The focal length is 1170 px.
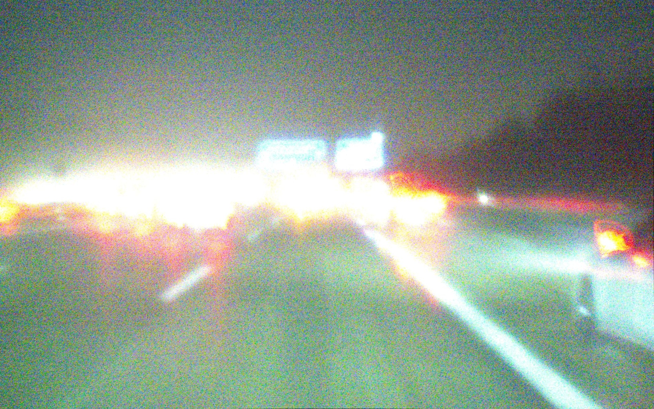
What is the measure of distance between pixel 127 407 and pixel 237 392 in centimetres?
93

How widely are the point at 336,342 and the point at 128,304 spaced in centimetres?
402

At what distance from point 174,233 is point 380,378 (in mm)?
23835

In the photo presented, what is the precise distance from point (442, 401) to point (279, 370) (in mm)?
1757

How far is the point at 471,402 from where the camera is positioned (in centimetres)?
827

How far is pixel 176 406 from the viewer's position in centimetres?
789

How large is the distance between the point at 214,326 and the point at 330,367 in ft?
8.47

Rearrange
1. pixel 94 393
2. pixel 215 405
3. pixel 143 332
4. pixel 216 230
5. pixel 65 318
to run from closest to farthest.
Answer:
pixel 215 405
pixel 94 393
pixel 143 332
pixel 65 318
pixel 216 230

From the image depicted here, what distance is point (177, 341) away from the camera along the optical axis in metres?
11.4

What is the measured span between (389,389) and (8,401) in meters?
2.76

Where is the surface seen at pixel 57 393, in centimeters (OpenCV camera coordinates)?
(-197, 141, 858)

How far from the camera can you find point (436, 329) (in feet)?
40.0

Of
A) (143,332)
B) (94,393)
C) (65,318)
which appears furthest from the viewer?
(65,318)

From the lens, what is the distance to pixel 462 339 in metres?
11.5

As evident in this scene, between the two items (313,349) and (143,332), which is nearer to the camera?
(313,349)

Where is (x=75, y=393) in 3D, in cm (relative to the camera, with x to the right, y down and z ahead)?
(-182, 140, 853)

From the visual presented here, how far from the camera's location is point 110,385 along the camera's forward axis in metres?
8.76

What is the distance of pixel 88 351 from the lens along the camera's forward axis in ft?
34.4

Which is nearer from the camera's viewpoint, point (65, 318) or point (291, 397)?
point (291, 397)

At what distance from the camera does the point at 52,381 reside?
29.6ft

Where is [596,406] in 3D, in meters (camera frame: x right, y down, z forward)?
(1.86, 1.40, 8.01)

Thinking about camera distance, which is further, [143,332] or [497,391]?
[143,332]

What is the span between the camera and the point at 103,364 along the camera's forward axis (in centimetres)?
982
